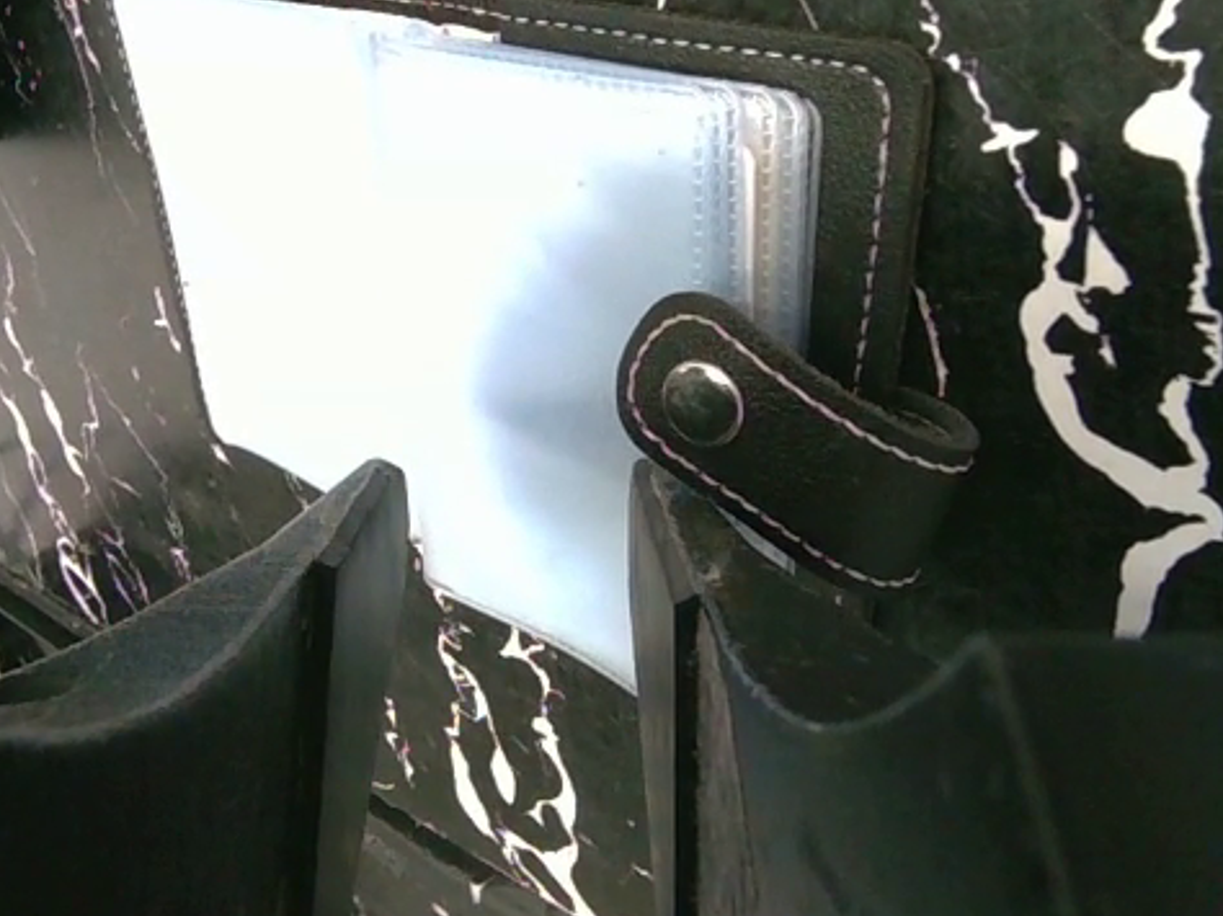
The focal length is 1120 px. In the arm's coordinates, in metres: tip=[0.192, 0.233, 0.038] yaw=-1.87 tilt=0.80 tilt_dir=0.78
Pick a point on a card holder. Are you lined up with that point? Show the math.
Card holder: at (429, 238)
Spot straight below the gripper: (578, 440)
Offset right in the image ≈ -0.030 m
Offset up in the image ≈ 0.022 m
Image right, in the arm's axes = (cos(yaw), sin(yaw)) = (cos(-1.87), sin(-1.87)) = (-0.295, -0.956)
Image up, in the arm's axes = (-sin(yaw), cos(yaw)) = (0.956, -0.295)
Move = offset right * image right + offset up * image up = -0.030 * (-0.295, -0.956) + 0.022 * (0.956, -0.295) = (0.030, 0.022) m
New position = tip + move = (0.192, 0.233) + (0.030, 0.022) = (0.222, 0.255) m
Length of the move = sqrt(0.030^2 + 0.022^2) = 0.037 m
Lined up (within 0.02 m)? 0.037 >= 0.02, so no
